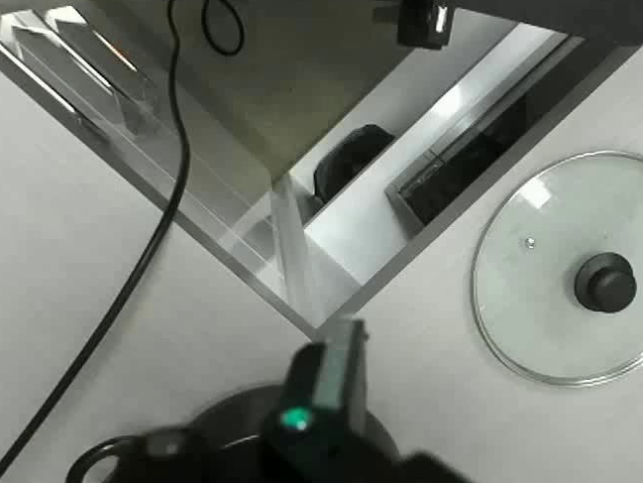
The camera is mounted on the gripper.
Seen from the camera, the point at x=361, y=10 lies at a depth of 1577 millimetres.
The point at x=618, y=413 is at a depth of 754 millimetres.
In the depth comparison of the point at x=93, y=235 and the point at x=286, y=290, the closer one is the point at x=93, y=235.
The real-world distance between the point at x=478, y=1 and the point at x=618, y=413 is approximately 466 millimetres.
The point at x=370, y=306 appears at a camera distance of 704 millimetres.
